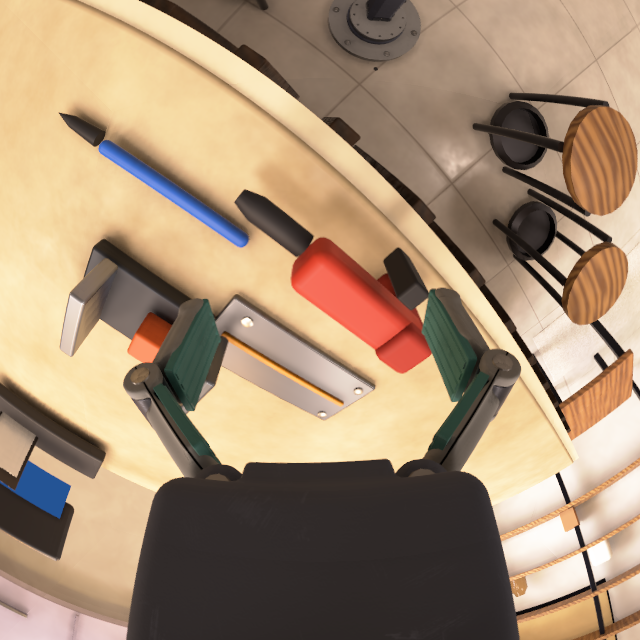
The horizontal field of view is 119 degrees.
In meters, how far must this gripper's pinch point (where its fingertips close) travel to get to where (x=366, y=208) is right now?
0.24

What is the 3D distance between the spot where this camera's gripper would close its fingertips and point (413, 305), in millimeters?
127

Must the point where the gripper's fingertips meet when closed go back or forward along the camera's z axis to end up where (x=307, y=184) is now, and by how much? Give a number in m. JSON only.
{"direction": "forward", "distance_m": 0.176}

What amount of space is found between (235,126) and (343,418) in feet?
1.69

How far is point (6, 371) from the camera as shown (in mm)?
528

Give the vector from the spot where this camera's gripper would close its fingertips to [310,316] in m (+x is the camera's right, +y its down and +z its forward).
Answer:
(-0.013, -0.002, 0.287)

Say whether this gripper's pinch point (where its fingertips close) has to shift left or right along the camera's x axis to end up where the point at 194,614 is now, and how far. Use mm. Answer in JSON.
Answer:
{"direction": "left", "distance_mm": 20}

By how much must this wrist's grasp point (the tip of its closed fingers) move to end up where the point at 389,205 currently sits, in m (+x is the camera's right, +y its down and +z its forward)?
(0.081, -0.131, 0.200)

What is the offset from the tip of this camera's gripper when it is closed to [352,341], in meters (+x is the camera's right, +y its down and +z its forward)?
(0.048, 0.034, 0.316)

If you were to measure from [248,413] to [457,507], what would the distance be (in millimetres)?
565

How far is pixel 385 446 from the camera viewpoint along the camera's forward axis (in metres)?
0.65

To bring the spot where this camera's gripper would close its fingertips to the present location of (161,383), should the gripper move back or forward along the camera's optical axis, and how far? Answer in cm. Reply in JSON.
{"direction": "back", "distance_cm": 4.6}

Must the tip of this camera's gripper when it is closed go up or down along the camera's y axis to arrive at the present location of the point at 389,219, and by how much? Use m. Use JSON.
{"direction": "up", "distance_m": 0.117}

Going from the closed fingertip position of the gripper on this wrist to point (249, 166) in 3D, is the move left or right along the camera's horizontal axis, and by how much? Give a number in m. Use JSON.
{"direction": "left", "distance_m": 0.076}

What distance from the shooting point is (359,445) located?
64.6 centimetres

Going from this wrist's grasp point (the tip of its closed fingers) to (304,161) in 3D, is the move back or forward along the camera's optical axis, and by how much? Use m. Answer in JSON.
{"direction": "forward", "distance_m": 0.160}

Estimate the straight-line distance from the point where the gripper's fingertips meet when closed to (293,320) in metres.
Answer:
0.29

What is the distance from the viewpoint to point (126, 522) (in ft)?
6.65

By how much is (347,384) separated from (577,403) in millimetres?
1958

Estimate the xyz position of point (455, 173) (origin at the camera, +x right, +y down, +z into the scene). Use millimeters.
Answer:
(611, -660, 1187)
